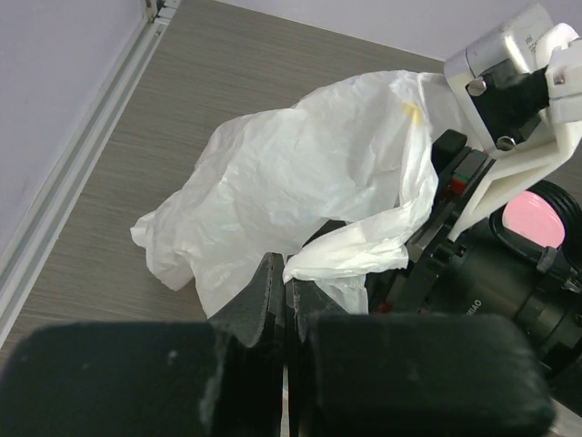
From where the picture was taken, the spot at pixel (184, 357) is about 3.2 centimetres away.
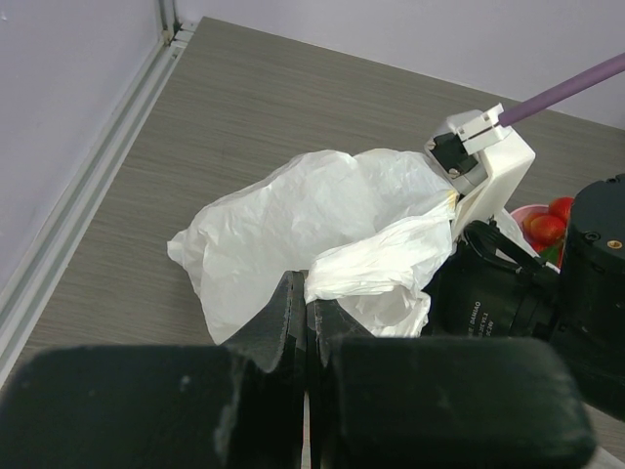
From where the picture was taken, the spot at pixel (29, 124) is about 40.5 centimetres away.
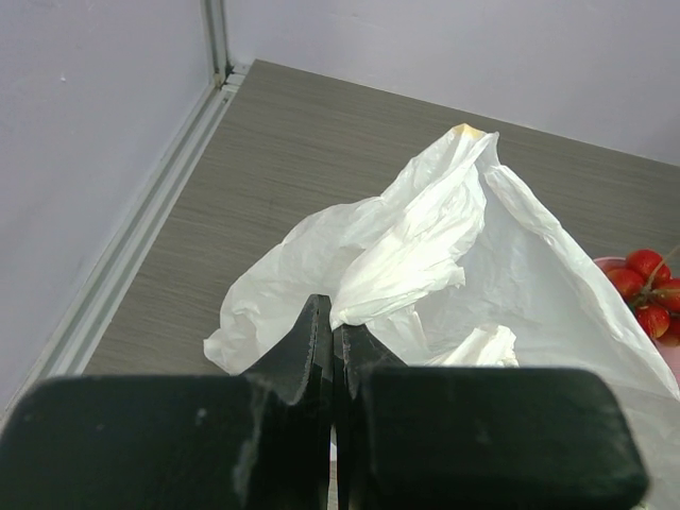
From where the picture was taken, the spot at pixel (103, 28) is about 42.0 centimetres away.
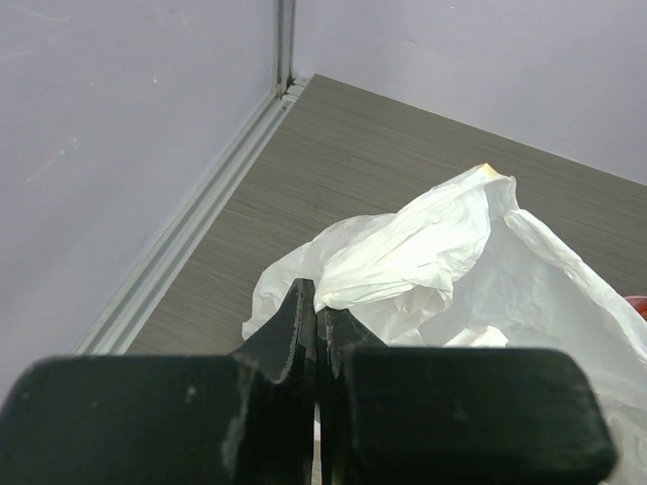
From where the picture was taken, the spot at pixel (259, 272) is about 48.8 centimetres away.
